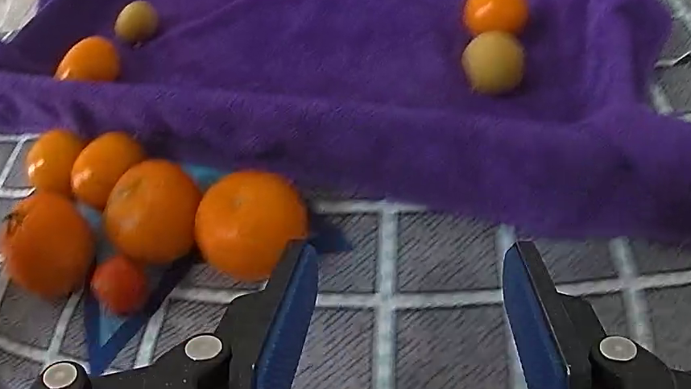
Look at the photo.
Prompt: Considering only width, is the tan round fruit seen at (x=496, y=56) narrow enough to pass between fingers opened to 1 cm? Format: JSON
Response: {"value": false}

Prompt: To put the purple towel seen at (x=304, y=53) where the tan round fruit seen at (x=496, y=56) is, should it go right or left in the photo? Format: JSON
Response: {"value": "right"}

